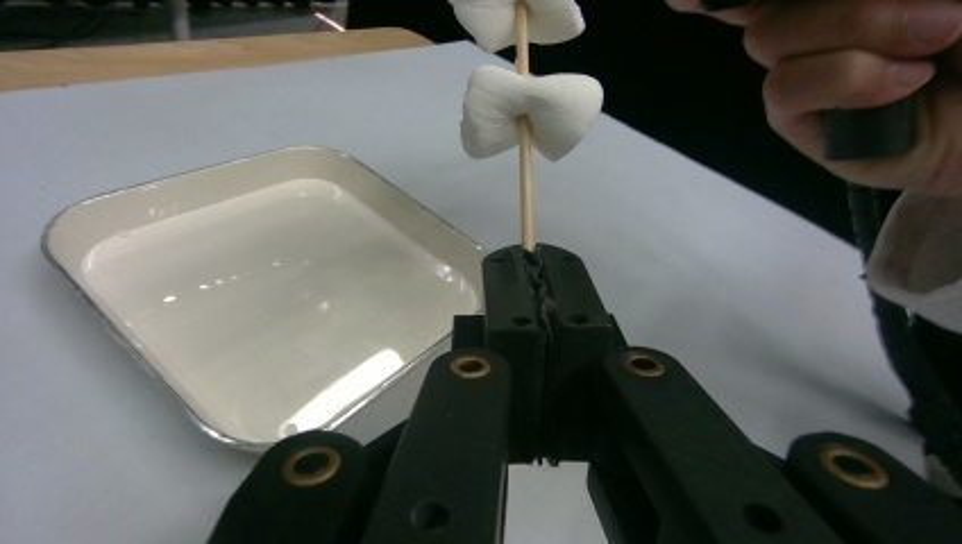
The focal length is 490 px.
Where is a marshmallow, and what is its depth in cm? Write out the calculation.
Location: (559, 98)
Opposite edges: (465, 110), (591, 122)
Size in pixels = sqrt((591 - 465)^2 + (122 - 110)^2) = 127 px
Real size ≈ 3.8 cm
Distance from the camera = focal length * real size / size in pixels = 490 * 3.8 / 127 = 14.7 cm
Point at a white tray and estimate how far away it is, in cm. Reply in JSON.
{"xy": [275, 277], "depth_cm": 22.6}
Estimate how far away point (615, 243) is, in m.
0.333
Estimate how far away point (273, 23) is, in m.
2.040
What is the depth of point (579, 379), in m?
0.080
